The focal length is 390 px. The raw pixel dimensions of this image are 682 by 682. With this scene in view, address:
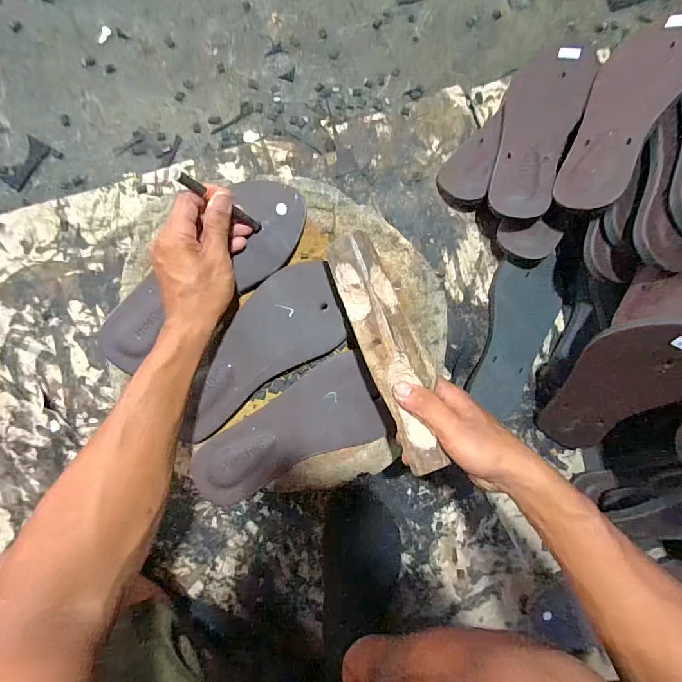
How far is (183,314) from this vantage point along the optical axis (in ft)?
1.126

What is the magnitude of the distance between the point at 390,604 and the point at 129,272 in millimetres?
519

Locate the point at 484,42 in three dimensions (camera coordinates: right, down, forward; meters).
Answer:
(0.195, -0.407, 0.536)

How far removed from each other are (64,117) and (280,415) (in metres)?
0.454

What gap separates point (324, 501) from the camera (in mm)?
519

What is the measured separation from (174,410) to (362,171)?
372 mm

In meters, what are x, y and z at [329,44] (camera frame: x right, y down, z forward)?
(-0.015, -0.393, 0.520)

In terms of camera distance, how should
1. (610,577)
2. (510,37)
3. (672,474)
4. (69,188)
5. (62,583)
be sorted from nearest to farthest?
(62,583), (610,577), (672,474), (69,188), (510,37)

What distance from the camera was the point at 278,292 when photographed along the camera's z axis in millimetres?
421

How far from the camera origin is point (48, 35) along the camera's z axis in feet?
1.572

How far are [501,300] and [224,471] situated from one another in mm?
394

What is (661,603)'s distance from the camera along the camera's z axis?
0.902 ft

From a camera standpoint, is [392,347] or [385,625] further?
[385,625]

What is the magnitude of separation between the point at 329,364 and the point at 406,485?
0.719 ft

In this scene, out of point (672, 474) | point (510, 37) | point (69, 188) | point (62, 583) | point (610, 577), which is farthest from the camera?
point (510, 37)

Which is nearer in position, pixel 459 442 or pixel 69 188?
pixel 459 442

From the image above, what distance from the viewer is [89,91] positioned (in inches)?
19.16

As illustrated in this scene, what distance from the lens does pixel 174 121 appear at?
499 mm

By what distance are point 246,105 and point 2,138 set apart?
295mm

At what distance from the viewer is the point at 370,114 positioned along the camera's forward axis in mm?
521

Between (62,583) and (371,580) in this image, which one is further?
(371,580)

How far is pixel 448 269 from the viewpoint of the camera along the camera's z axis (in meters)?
0.526

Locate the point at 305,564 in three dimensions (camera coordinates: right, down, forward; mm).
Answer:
(-46, 291, 511)
